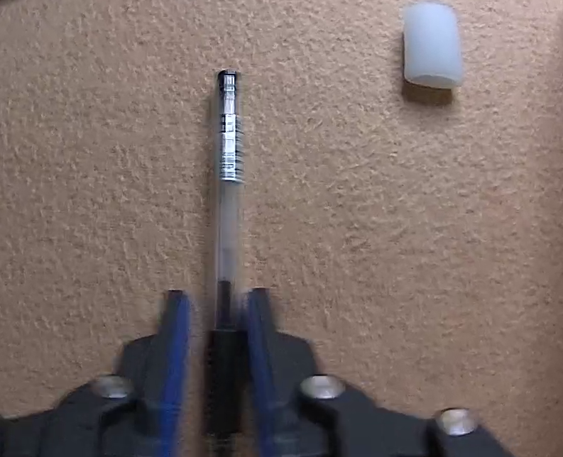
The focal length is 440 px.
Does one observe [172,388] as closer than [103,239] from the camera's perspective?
Yes

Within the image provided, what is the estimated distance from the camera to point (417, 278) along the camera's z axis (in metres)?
0.132

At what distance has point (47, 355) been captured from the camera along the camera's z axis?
0.127 m

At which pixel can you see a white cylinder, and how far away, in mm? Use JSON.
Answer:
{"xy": [429, 44], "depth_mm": 137}

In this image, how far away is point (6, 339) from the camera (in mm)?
127

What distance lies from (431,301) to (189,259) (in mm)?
76

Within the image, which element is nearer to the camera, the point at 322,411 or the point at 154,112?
the point at 322,411

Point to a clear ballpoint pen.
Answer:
(226, 194)

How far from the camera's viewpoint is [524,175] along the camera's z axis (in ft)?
0.453

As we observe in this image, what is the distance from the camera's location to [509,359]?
4.95 inches

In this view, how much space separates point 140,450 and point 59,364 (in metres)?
0.080

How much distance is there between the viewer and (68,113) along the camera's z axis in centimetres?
14.5

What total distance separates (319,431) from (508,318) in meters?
0.089

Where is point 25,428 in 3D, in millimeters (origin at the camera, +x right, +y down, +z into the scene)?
(-42, 35, 60)

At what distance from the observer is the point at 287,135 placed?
5.57 inches

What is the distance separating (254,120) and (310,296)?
2.37 inches

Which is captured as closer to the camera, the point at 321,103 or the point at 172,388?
the point at 172,388

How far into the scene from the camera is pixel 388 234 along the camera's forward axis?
135 mm

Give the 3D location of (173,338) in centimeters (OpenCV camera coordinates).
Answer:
(-2.3, 2.5, 9.4)
